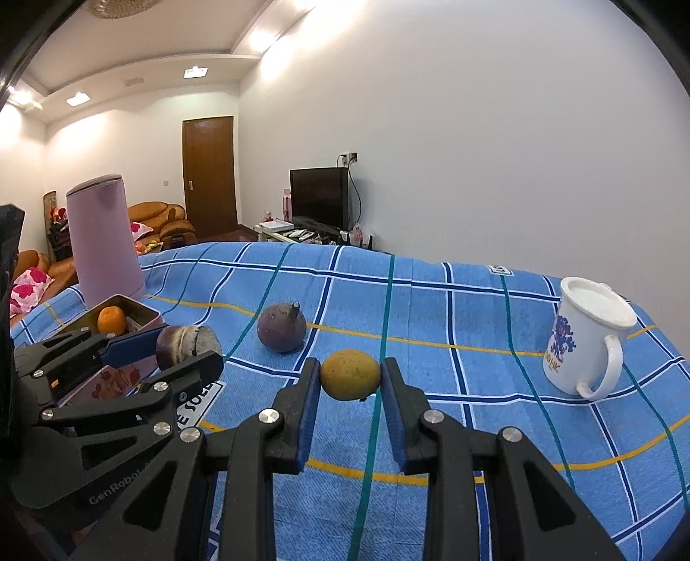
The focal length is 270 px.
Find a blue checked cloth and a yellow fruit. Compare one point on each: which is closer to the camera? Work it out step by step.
Blue checked cloth: pixel (451, 322), depth ≈ 29.2 cm
Yellow fruit: pixel (350, 374), depth ≈ 10.8 cm
Comparison: 10.8 < 29.2
Closer: yellow fruit
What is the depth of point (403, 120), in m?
1.267
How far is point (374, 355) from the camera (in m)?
0.257
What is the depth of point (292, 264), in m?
0.362
